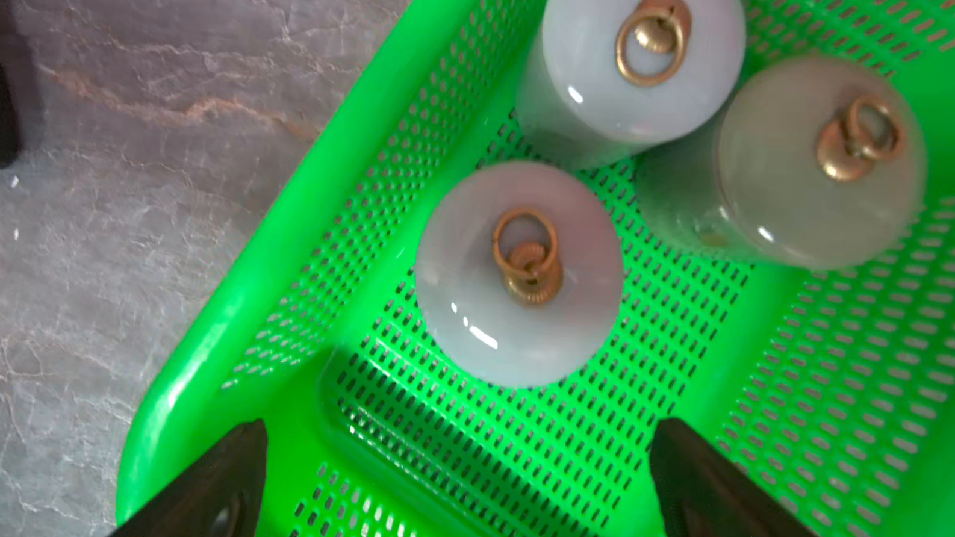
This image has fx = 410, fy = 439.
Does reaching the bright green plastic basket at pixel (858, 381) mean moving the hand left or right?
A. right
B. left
A
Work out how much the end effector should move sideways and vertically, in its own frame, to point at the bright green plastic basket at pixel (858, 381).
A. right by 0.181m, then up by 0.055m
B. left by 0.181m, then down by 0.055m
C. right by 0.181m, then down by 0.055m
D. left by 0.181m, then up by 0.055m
C
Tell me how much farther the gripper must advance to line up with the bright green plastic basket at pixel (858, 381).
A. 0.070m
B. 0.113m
A
